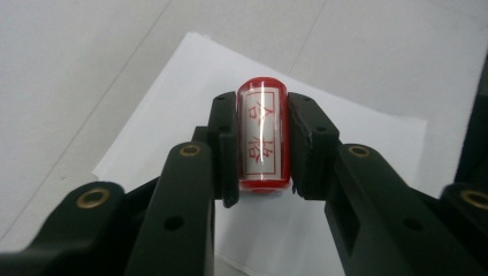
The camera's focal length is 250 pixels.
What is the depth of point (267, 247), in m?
0.12
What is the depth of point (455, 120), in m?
0.15
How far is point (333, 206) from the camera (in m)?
0.08
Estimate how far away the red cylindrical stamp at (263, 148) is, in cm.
10.7
